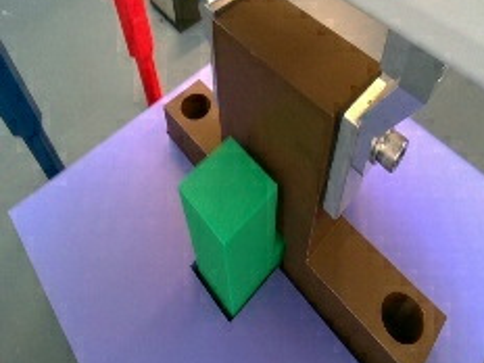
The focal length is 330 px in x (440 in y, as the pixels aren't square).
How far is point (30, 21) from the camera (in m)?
0.379
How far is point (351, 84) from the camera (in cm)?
11.6
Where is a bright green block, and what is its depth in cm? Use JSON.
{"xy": [228, 201], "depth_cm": 13.1}
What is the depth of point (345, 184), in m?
0.125
